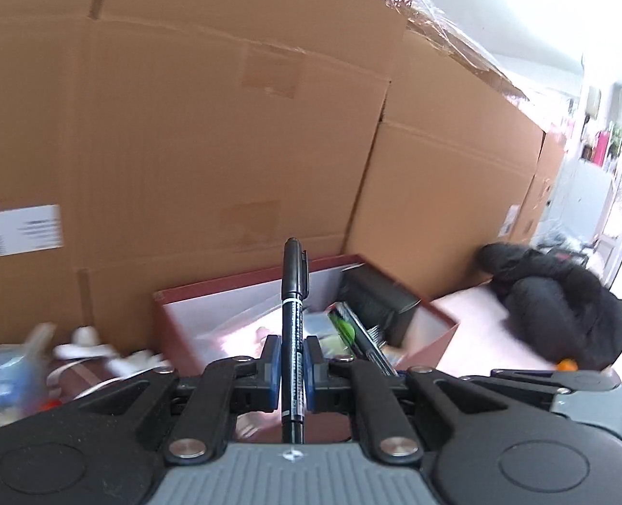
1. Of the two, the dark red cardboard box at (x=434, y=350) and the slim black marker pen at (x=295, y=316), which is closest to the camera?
The slim black marker pen is in front.
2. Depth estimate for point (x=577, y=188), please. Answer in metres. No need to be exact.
Maybe 1.36 m.
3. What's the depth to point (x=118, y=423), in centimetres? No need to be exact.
About 6 cm.
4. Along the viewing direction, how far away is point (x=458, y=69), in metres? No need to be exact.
I'd say 0.46 m.
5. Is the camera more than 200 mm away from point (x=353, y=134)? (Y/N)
Y
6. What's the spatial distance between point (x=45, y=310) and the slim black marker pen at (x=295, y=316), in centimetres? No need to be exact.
roughly 26 cm
